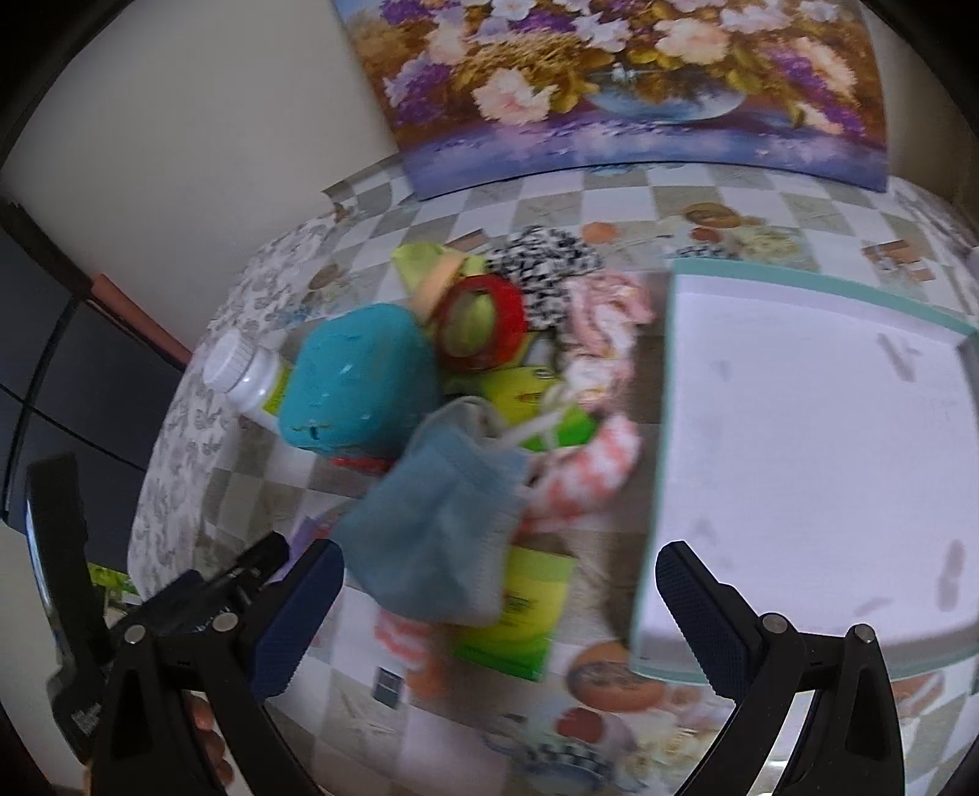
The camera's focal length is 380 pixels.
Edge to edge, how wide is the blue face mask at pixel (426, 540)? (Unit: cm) 6.3 centimetres
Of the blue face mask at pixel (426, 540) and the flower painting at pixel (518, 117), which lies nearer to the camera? The blue face mask
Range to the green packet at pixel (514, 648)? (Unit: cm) 15.5 centimetres
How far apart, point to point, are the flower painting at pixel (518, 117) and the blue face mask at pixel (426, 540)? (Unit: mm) 409 millimetres
